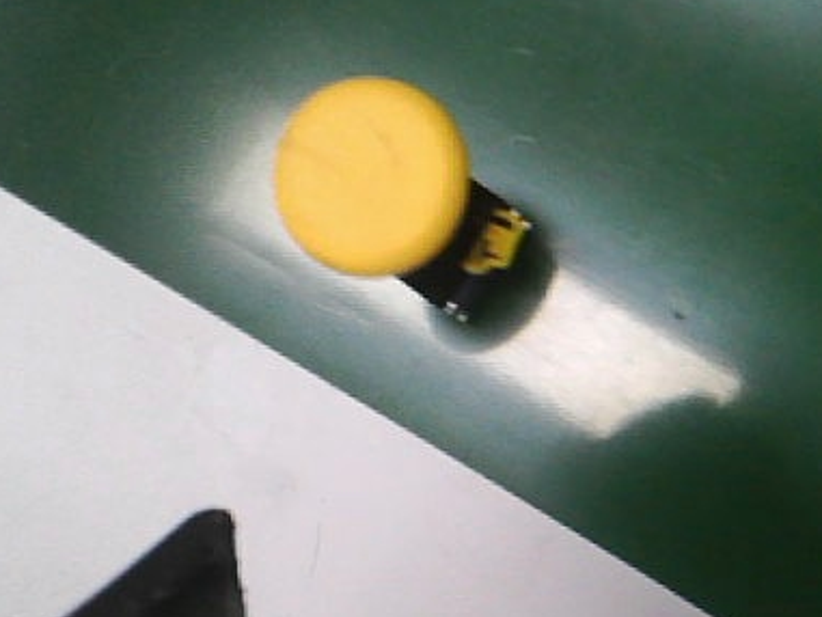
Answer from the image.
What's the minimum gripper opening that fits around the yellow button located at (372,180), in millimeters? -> Around 33 millimeters.
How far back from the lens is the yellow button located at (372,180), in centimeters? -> Around 17.9 centimeters.
